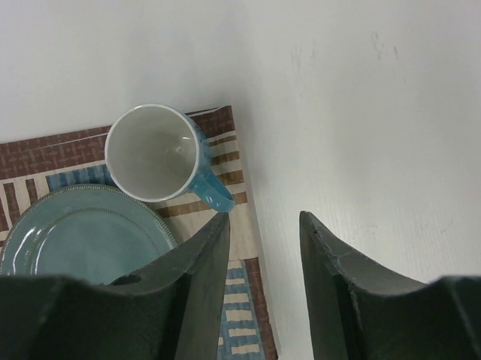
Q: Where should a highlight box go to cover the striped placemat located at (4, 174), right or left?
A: Left
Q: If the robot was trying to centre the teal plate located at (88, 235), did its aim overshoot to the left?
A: No
